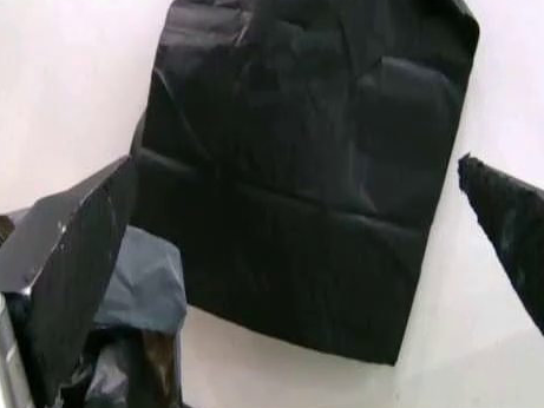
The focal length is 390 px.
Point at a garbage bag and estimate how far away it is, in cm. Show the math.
Location: (293, 140)
Endpoints: (154, 63), (454, 140)
Apparent size = sqrt((454 - 154)^2 + (140 - 63)^2) = 310 px
Real size: about 29.8 cm
Depth = focal length * real size / apparent size = 390 * 29.8 / 310 = 37.5 cm
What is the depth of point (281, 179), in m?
0.375
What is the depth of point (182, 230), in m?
0.406
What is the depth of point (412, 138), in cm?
35.9
